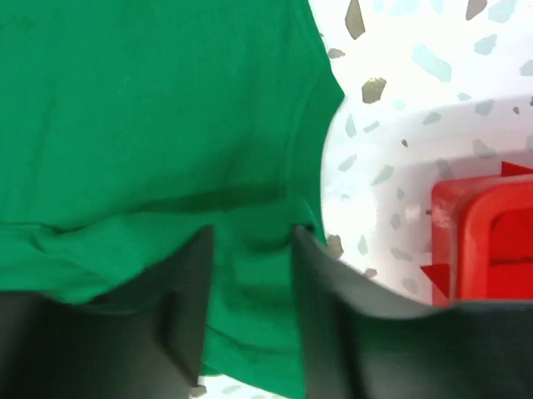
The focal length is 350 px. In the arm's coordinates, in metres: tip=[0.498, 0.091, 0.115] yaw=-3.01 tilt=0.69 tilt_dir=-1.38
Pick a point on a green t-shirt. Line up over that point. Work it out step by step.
Green t-shirt: at (145, 108)
Where the gripper would land: (259, 189)
Offset right in the picture ≈ -0.076 m
Offset up in the picture ≈ 0.056 m
Picture right, in the arm's axes = (cos(yaw), sin(yaw)) = (cos(-3.01), sin(-3.01)) = (-0.991, -0.131)
Picture up, in the arm's axes = (-sin(yaw), cos(yaw)) = (0.131, -0.991)
Move = offset right × picture right + offset up × picture up = -0.076 × (-0.991, -0.131) + 0.056 × (0.131, -0.991) = (0.083, -0.046) m
Target = tip + move = (0.498, 0.091) + (0.083, -0.046) = (0.581, 0.045) m
Length of the move = √(0.083² + (-0.046)²) = 0.095 m
Lined up already (within 0.02 m)? 0.095 ≥ 0.02, so no
